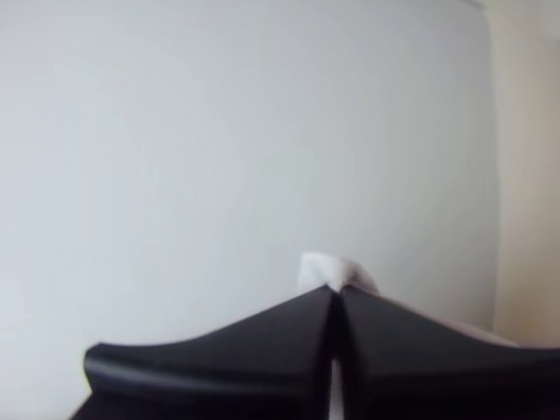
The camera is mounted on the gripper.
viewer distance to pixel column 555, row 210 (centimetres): 134.5
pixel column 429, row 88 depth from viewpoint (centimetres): 102.0
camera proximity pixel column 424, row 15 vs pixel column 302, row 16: pixel column 302, row 16
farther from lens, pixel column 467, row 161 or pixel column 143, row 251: pixel column 467, row 161
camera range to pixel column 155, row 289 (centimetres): 76.8
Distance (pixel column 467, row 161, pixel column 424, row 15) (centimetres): 51.6
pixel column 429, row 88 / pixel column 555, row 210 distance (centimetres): 95.4
